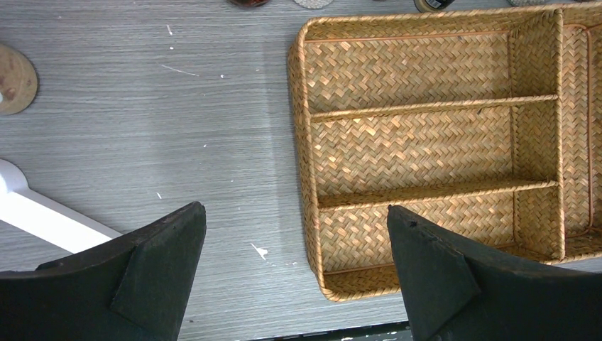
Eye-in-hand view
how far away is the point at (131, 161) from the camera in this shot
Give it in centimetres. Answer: Approximately 31.0cm.
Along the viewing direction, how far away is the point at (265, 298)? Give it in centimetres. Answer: Approximately 33.8cm.
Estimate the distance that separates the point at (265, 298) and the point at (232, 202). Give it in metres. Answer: Approximately 0.112m.
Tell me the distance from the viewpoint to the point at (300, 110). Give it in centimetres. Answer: Approximately 27.5cm.
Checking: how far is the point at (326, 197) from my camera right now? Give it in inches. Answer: Approximately 12.9in.
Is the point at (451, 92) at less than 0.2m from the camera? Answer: No.
